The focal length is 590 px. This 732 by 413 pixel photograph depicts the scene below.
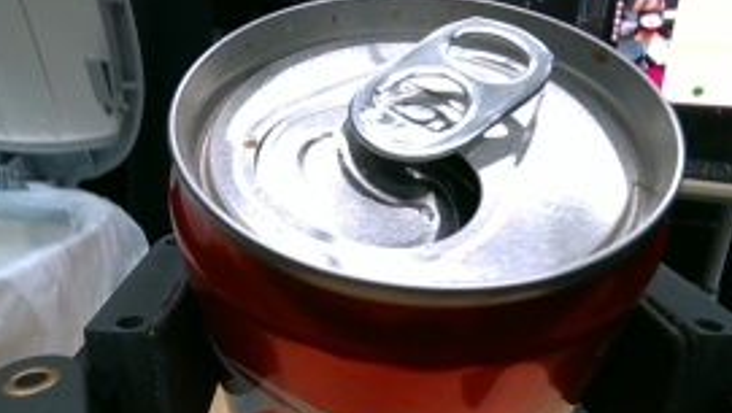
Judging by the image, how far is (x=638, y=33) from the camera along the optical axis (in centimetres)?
168.2

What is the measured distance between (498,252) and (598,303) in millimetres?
12

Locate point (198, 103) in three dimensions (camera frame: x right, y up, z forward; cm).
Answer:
(-2.4, 1.4, 8.3)

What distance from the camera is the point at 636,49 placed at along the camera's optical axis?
169.2cm

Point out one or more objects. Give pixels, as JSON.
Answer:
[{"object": "can", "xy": [420, 260]}]

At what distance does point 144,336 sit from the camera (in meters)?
0.069

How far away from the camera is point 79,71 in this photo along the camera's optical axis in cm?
29.2

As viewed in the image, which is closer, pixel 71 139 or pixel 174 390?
pixel 174 390

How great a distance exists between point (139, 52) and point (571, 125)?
24.7 cm

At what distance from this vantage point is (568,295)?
6.4 cm

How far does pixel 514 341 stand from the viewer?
2.48 inches

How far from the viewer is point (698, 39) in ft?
5.349

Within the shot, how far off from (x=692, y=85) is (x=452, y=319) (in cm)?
185.3

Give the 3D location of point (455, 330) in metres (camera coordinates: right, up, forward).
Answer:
(0.009, -0.013, 0.061)

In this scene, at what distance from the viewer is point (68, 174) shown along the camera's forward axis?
323 mm

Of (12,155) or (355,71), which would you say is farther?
(12,155)

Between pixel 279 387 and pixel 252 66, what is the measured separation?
0.050 m

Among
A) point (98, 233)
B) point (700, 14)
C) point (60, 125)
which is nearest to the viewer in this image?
point (98, 233)
